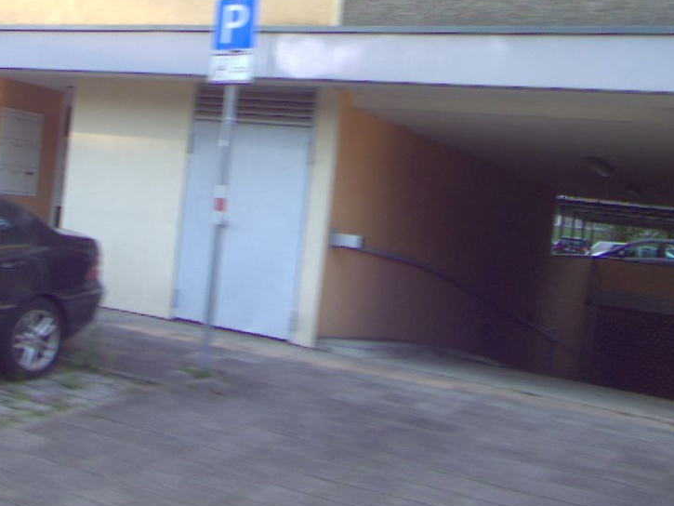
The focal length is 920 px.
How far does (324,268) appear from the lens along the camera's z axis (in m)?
9.16

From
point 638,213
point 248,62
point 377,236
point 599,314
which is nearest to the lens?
point 248,62

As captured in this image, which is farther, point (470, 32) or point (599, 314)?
point (599, 314)

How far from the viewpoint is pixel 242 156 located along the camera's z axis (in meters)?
9.41

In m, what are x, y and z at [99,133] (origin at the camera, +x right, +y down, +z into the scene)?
(-2.72, -1.31, 10.16)

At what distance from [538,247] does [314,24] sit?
10.7 meters

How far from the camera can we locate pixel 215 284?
9.56m

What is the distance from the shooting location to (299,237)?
30.2ft

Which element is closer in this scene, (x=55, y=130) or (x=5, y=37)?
(x=5, y=37)

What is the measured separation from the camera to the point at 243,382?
7.19 metres

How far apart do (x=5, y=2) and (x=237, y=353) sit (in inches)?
211

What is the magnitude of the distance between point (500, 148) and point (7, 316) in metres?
7.39

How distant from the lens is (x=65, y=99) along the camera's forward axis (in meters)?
12.2

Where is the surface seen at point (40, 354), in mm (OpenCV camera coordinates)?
(-2242, 751, 6731)

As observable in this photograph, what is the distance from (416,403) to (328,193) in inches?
100

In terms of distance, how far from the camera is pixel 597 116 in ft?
27.8

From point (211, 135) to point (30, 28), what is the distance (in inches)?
89.9

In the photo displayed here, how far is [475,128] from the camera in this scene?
1011cm

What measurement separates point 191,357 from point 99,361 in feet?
3.06

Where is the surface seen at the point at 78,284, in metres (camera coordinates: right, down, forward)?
(-2.04, 0.24, 7.06)

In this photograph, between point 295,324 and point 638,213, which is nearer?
point 295,324

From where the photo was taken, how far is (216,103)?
9.57 m

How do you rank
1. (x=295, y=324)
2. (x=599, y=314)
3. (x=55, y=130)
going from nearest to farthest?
(x=295, y=324) < (x=55, y=130) < (x=599, y=314)
